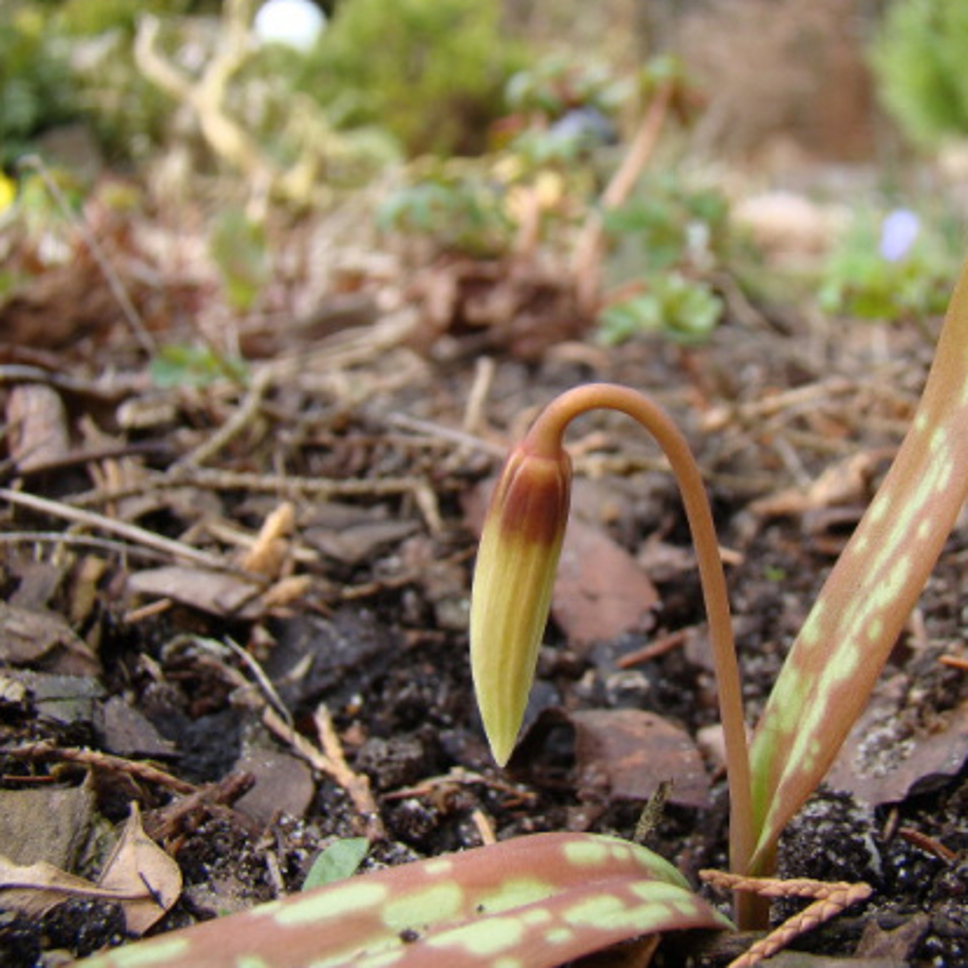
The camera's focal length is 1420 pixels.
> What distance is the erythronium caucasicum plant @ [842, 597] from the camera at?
The erythronium caucasicum plant @ [842, 597] sits about 0.175m away.
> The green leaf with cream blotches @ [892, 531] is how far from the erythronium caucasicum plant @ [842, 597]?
Around 0.010m.
